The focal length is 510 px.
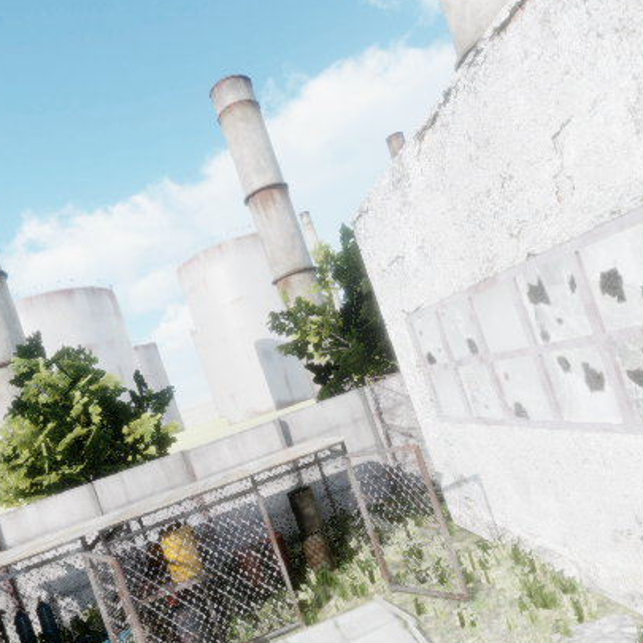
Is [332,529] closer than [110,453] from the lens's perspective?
Yes

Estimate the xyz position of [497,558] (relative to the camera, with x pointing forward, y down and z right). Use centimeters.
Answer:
(966, 465, 341)

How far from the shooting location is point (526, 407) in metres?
13.1

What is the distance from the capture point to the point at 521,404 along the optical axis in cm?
1314

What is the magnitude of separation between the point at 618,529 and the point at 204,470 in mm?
10824

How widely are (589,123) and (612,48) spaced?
680 mm

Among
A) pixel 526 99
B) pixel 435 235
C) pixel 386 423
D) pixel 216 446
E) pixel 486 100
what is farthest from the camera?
pixel 386 423

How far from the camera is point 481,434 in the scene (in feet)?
32.4

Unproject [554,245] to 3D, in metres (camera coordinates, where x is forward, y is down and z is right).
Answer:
(6.81, -0.89, 2.90)

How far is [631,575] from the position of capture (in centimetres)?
700

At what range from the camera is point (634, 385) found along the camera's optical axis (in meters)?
13.9

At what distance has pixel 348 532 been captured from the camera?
12.8 metres

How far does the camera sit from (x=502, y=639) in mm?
7276

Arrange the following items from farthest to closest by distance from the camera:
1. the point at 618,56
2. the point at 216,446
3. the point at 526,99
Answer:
1. the point at 216,446
2. the point at 526,99
3. the point at 618,56

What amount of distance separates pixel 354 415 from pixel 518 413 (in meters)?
4.94

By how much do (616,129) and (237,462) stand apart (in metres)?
12.4

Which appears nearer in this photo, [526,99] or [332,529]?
[526,99]

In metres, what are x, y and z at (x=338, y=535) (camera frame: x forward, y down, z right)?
(13.81, 6.13, 0.47)

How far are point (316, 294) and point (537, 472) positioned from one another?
55.4 meters

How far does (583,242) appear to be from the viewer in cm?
641

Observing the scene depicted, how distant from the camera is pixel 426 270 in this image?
10170mm

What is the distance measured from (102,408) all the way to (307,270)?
47837mm

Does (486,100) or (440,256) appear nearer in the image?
(486,100)
